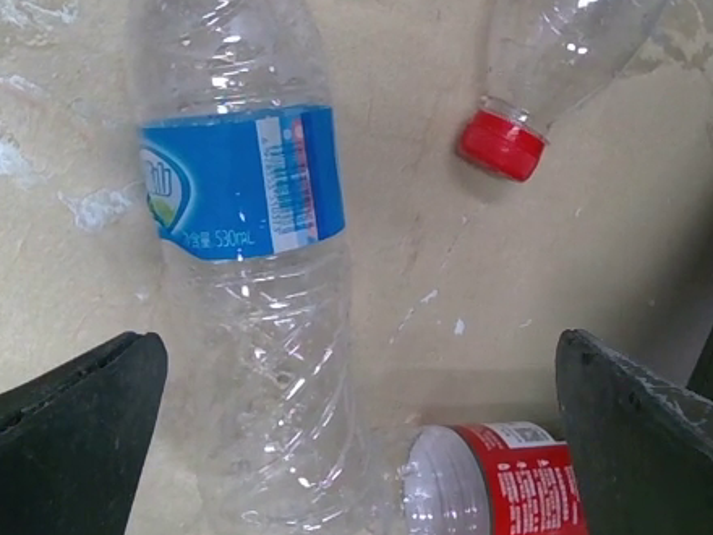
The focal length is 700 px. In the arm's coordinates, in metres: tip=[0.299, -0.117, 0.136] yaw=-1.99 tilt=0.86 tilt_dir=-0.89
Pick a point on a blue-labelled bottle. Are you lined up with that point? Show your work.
Blue-labelled bottle: pixel (227, 67)
Where the gripper would land if lowered vertically: (263, 290)
Error right in the image ≈ -0.010 m
Error up in the image ≈ 0.064 m
Image right, in the arm's axes = (cos(yaw), sin(yaw)) = (cos(-1.99), sin(-1.99)) = (-0.407, -0.913)
Image up, in the arm's axes = (-sin(yaw), cos(yaw)) = (0.913, -0.407)
Move = error right × image right + error up × image up = -0.010 × (-0.407, -0.913) + 0.064 × (0.913, -0.407) = (0.063, -0.017) m
Target = tip + move = (0.299, -0.117) + (0.063, -0.017) = (0.362, -0.134) m
Length of the move = √(0.063² + (-0.017)²) = 0.065 m
Lined up (within 0.02 m)? 0.065 ≥ 0.02, so no
